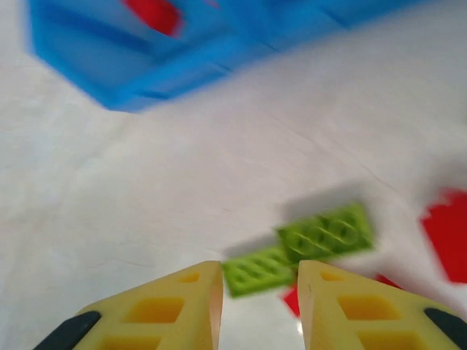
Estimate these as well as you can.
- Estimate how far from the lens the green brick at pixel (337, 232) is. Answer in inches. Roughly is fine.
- Roughly 8 in.
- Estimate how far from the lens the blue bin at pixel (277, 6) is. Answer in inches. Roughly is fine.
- Roughly 8 in.
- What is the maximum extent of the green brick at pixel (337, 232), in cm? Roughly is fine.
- around 6 cm
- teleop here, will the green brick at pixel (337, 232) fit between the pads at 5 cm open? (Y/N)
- Y
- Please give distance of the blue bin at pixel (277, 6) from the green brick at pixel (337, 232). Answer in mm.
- I'd say 150 mm.
